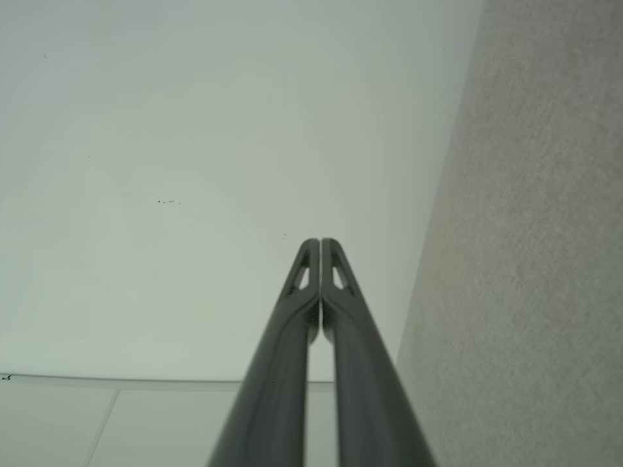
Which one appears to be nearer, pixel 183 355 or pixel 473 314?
pixel 473 314

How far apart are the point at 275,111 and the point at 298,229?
0.260 meters

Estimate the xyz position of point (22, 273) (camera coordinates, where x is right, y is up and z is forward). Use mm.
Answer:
(-779, -108, 834)

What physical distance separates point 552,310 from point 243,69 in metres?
0.532

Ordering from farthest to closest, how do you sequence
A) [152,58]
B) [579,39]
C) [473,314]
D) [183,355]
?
[183,355], [152,58], [473,314], [579,39]

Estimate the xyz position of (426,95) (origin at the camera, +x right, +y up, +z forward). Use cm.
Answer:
(19.4, 23.4, 52.6)

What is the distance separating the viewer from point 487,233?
0.264 m

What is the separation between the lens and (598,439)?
156 mm

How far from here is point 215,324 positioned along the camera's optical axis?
0.924 meters

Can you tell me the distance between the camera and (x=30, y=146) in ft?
2.040

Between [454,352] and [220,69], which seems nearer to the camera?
[454,352]

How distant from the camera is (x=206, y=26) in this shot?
0.487 metres

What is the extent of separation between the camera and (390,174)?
61.6 cm

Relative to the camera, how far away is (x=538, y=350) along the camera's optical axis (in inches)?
7.88

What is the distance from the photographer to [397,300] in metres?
0.833

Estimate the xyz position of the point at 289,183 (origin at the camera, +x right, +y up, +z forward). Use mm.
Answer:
(-45, 103, 643)

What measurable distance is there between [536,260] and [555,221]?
0.031 m

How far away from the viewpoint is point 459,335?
0.319 m

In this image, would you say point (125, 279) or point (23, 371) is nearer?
point (125, 279)

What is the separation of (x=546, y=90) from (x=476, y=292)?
0.563 ft

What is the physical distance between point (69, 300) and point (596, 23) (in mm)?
1156

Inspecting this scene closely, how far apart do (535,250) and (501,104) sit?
0.395 ft

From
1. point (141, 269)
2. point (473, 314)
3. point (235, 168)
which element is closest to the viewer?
point (473, 314)
